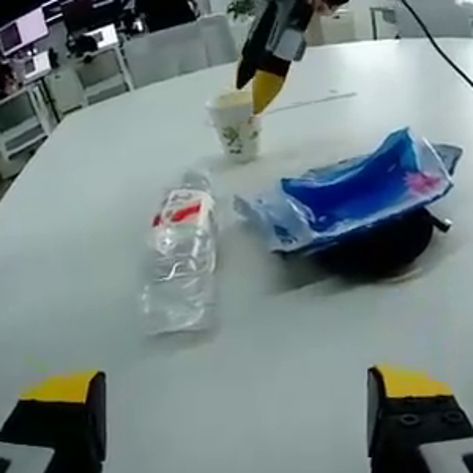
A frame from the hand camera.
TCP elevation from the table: 8.7 centimetres
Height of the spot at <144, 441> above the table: 0.0 centimetres
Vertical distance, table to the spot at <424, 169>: 5.6 centimetres
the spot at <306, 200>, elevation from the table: 4.8 centimetres
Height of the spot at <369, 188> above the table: 4.6 centimetres
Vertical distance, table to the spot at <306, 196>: 5.0 centimetres
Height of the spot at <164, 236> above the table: 5.0 centimetres
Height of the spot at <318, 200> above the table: 4.7 centimetres
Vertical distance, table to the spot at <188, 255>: 4.0 centimetres
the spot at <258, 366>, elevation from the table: 0.0 centimetres
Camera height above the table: 20.0 centimetres
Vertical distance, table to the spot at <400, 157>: 6.1 centimetres
